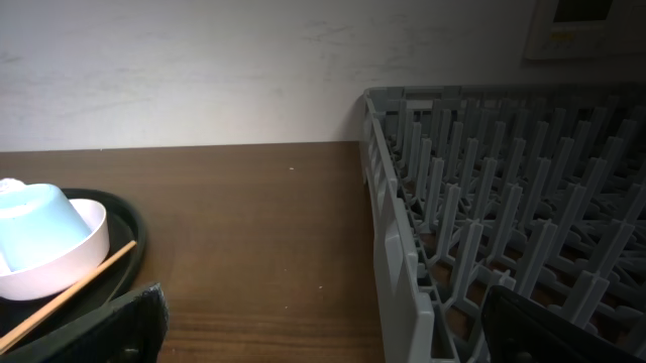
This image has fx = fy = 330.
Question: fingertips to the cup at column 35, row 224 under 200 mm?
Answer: no

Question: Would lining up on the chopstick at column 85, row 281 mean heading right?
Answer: no

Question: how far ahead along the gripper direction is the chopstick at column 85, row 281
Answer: Along where the gripper points, the separation between its tips and the chopstick at column 85, row 281 is 174 mm.

